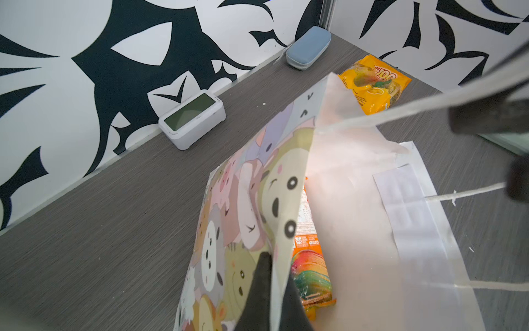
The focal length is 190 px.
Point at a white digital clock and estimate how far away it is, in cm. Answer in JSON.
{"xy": [191, 120], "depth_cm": 39.7}
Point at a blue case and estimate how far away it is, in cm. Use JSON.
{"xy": [307, 47], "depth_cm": 54.9}
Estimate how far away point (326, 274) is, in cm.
22.4
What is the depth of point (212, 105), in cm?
41.8
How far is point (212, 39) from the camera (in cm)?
44.2
